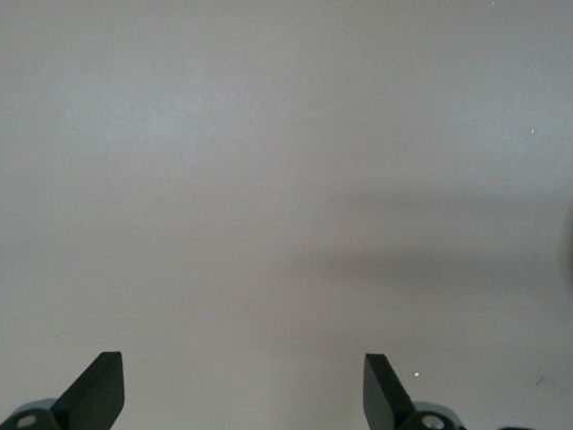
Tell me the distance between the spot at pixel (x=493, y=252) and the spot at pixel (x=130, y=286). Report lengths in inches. 21.6 inches.
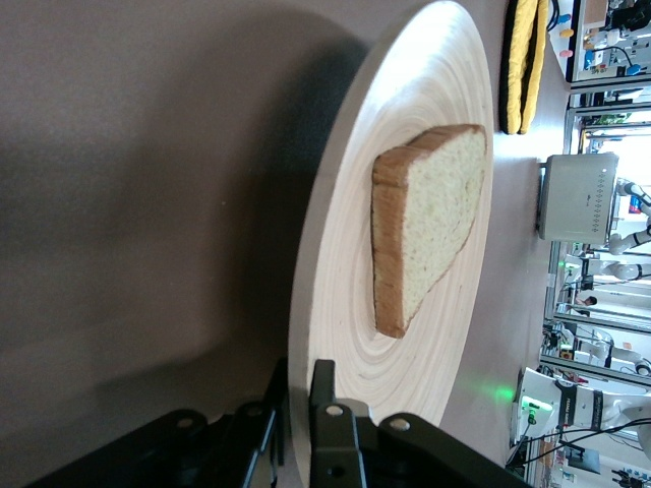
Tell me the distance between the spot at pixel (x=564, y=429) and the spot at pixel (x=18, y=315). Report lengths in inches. 52.3 inches.
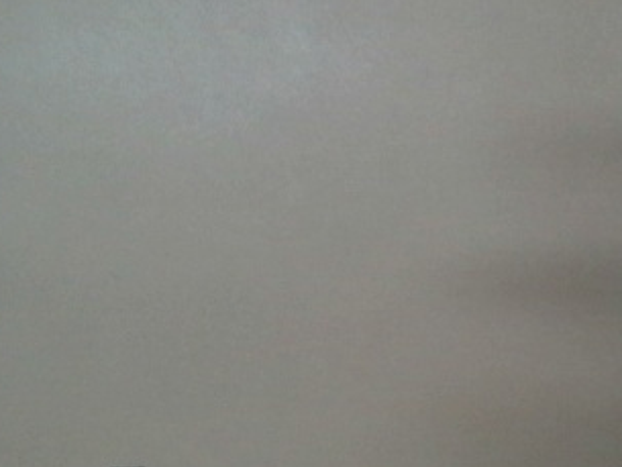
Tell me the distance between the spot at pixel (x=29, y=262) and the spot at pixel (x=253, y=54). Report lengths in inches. 9.3 inches.
